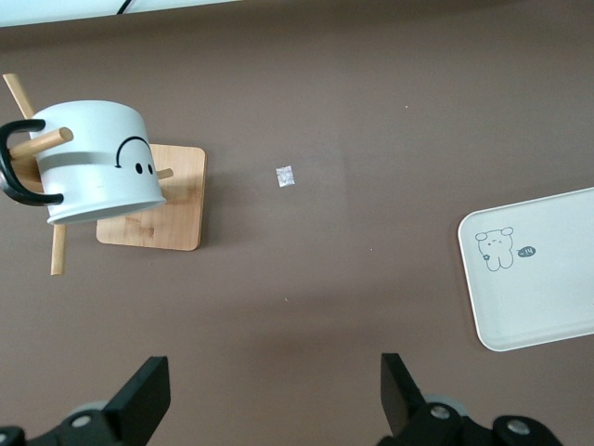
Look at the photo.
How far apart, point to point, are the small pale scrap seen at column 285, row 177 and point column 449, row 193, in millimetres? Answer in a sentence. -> The real-world distance between the small pale scrap seen at column 285, row 177 and point column 449, row 193 is approximately 256 millimetres.
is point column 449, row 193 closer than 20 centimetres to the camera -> no
